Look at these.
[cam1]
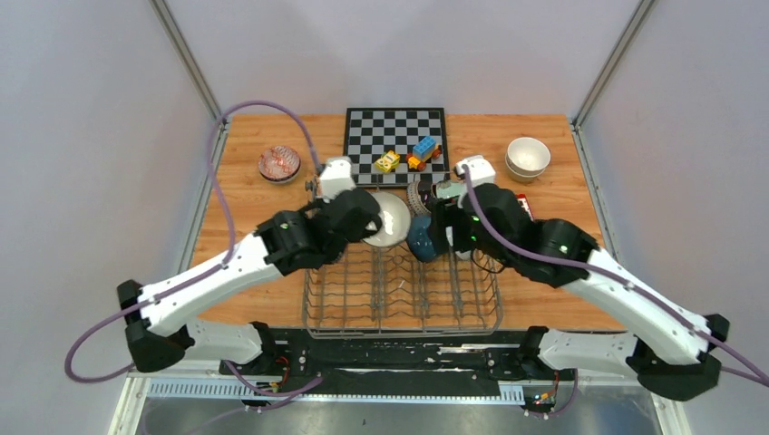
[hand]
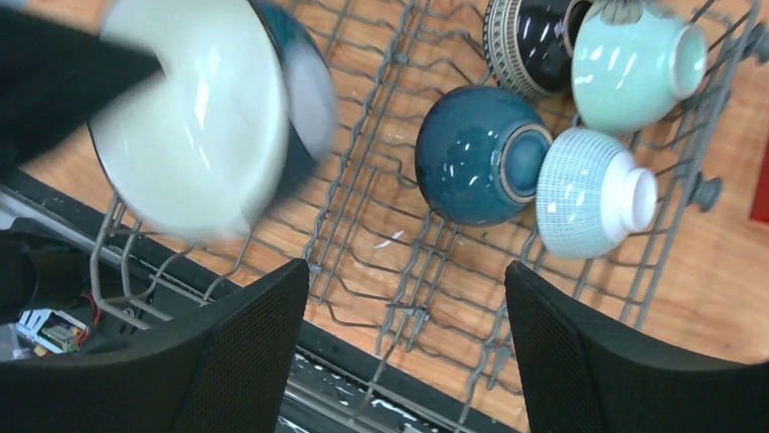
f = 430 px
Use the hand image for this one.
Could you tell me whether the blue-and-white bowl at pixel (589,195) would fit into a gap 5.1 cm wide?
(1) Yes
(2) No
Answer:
(2) No
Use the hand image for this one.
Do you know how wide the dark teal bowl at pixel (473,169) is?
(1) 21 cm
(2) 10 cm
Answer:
(2) 10 cm
